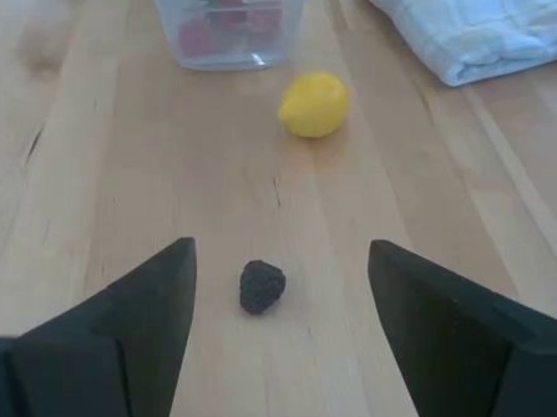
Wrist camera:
Question: If the robot grabbed at the view's centre and missed the white cloth at 486,28, which way should the next attempt move, right or left?
Answer: right

Question: To hold on to the white cloth at 486,28 for as long as possible while panning, which way should the camera go, left or right?
Answer: right

